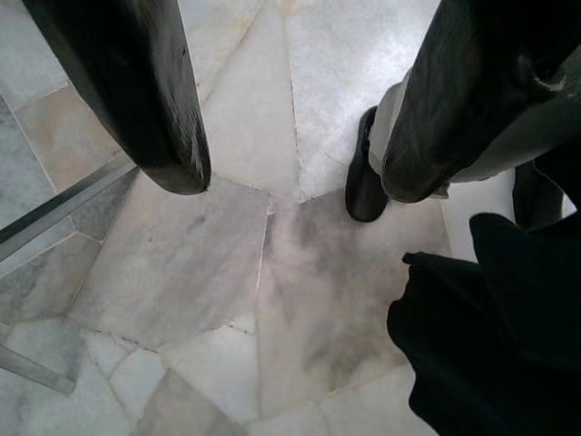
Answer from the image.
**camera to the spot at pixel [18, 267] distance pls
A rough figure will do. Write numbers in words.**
twenty-five inches

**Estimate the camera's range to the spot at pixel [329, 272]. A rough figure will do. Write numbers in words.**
twenty-four inches

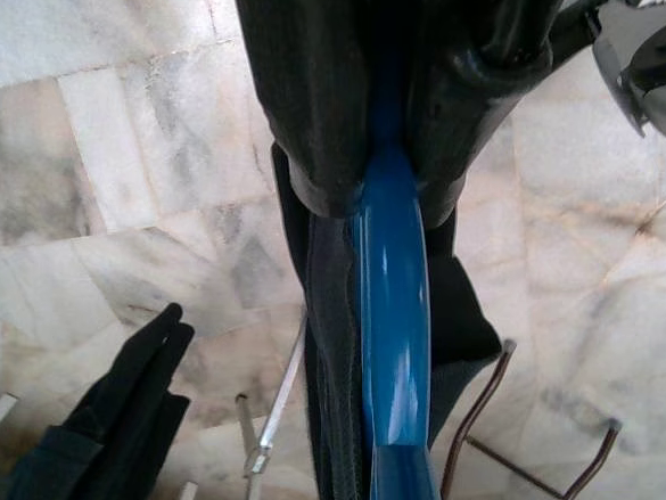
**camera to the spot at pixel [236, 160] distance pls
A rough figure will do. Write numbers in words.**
thirty-three inches

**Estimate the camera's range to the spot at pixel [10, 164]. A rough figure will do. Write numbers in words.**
thirty-five inches

